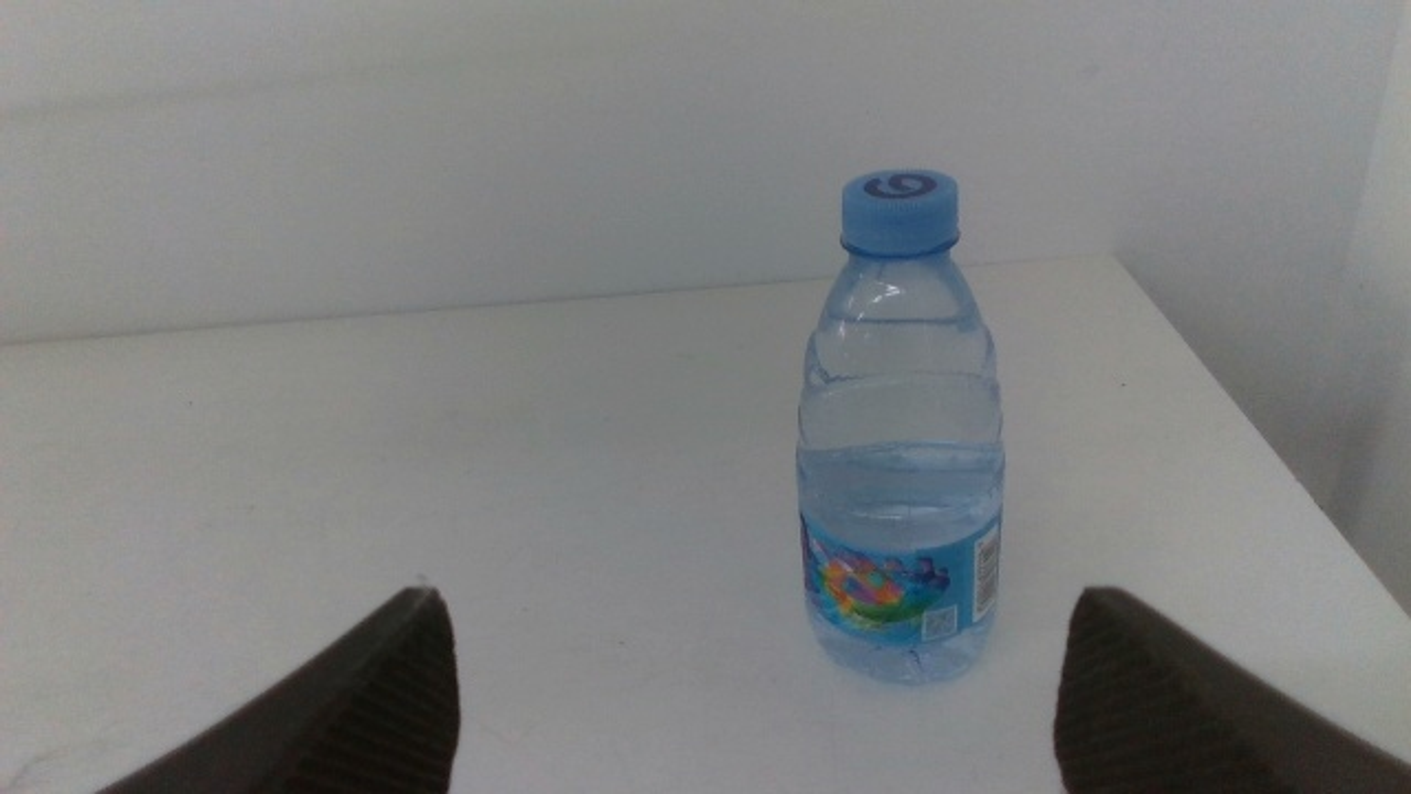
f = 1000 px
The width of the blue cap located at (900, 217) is 3 cm.
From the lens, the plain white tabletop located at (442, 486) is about 46 cm away.
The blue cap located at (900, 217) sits 25 cm from the camera.
